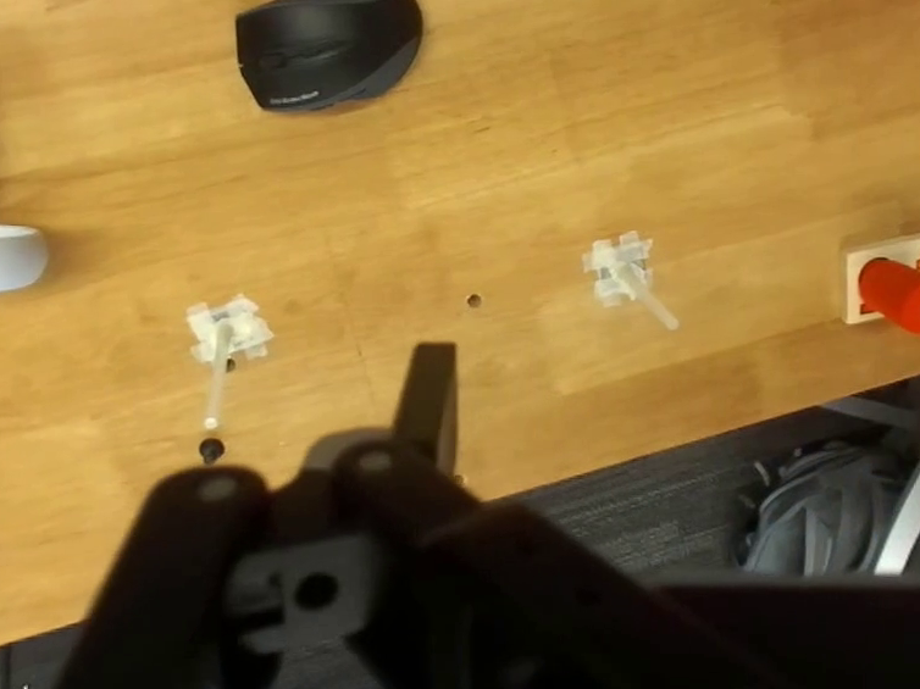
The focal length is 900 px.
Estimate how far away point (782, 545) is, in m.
1.403
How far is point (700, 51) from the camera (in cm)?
55.5
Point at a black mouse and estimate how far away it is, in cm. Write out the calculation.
Position in the image: (326, 39)
Opposite edges: (246, 84), (416, 3)
Apparent size = sqrt((416 - 246)**2 + (84 - 3)**2) = 188 px
True size ~ 10.3 cm
Depth = focal length * true size / apparent size = 900 * 10.3 / 188 = 49.3 cm
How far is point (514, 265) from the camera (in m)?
0.577
